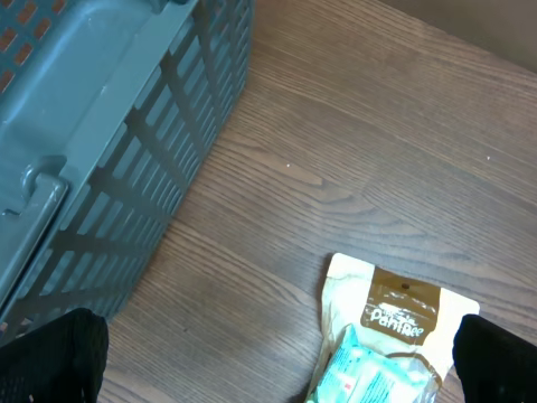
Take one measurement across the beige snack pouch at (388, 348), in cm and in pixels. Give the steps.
True span ≈ 12.9 cm
Endpoints: (323, 327), (449, 369)
Span in pixels = sqrt((449 - 323)^2 + (369 - 327)^2) = 133 px
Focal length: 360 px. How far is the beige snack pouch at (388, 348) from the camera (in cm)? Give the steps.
Distance from the camera = focal length * true span / span in pixels = 360 * 12.9 / 133 = 34.9 cm
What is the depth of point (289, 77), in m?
0.451
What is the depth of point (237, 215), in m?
0.414
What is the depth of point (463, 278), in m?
0.402
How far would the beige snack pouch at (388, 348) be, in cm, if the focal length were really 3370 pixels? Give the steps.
Distance from the camera = focal length * true span / span in pixels = 3370 * 12.9 / 133 = 326.9 cm
